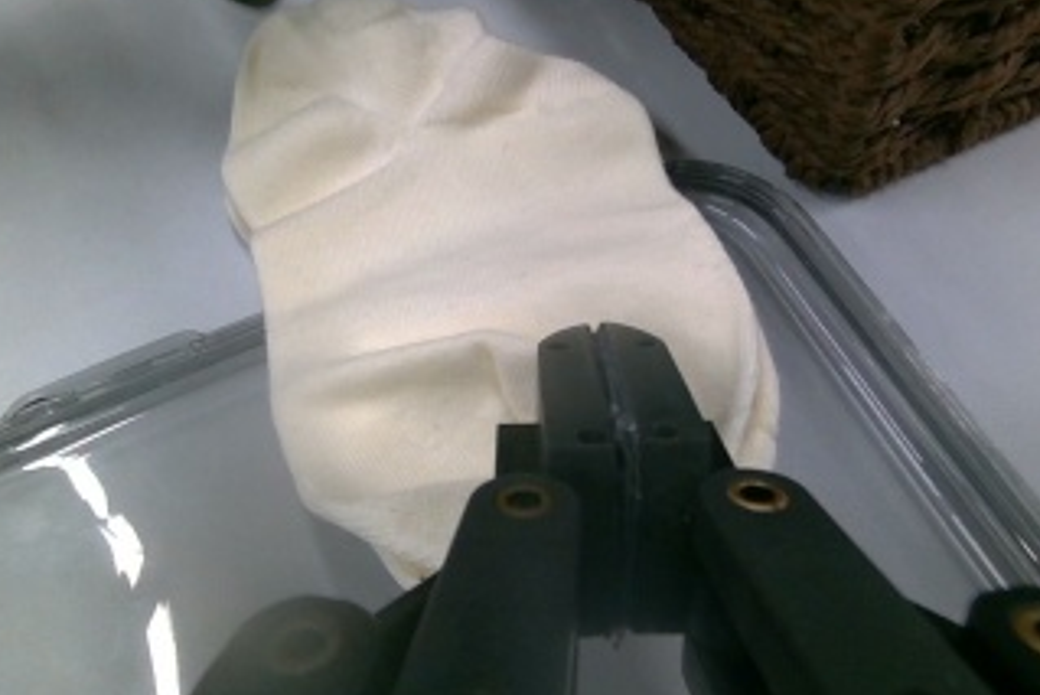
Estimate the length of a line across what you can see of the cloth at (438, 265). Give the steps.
True size ~ 7.1 cm
Opposite edges: (270, 320), (673, 189)
Size in the image = sqrt((673 - 270)**2 + (320 - 189)**2) = 424 px
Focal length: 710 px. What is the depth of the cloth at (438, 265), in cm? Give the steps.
Distance from the camera = focal length * true size / size in the image = 710 * 7.1 / 424 = 11.9 cm
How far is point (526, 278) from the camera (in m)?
0.110
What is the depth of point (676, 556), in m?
0.070
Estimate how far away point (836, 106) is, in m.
0.132
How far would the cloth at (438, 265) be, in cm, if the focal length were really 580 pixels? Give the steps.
Distance from the camera = focal length * true size / size in the image = 580 * 7.1 / 424 = 9.7 cm
